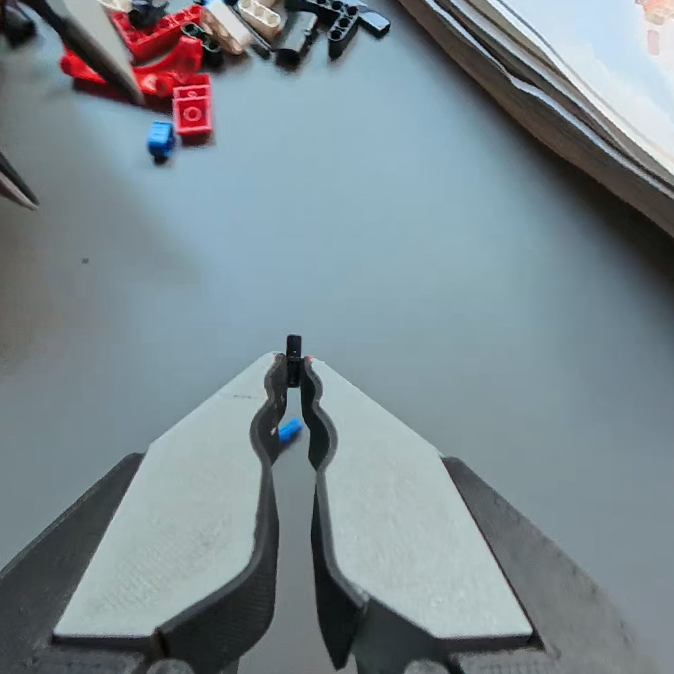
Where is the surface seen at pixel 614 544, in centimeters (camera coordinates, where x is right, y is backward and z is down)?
(9.5, -16.9, 7.4)

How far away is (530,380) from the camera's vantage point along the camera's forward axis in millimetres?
193

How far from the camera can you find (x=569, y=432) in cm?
18.6

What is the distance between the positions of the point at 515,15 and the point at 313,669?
0.263 meters

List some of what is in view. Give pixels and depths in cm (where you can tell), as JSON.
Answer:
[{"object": "small black pin", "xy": [293, 349]}, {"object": "small blue pin", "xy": [290, 429]}, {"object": "grey table", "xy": [407, 236], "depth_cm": 21.8}]

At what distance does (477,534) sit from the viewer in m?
0.077

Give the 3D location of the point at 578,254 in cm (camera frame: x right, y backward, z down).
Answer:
(9.7, -21.7, -3.0)

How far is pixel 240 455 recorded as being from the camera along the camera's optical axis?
9.1 centimetres

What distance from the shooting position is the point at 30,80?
0.245m

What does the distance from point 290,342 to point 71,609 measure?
10.7cm

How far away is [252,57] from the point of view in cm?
25.5

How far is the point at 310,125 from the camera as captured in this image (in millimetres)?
239

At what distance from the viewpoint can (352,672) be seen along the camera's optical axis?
148mm
